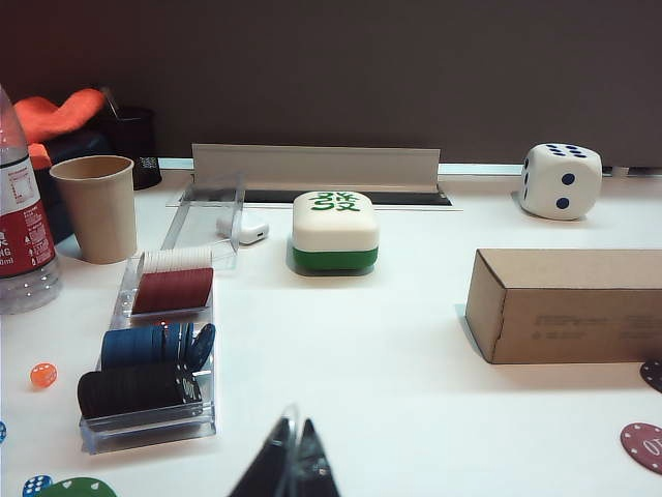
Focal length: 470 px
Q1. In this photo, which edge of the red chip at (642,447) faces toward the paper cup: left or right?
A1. left

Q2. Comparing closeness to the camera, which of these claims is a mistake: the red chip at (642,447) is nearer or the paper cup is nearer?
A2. the paper cup is nearer

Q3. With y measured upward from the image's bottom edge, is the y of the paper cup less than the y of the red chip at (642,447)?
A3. no

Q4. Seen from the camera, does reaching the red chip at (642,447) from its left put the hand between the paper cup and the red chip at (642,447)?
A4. yes

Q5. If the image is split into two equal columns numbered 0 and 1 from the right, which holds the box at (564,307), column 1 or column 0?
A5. column 0

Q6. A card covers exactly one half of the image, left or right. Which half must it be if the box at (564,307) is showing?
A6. left

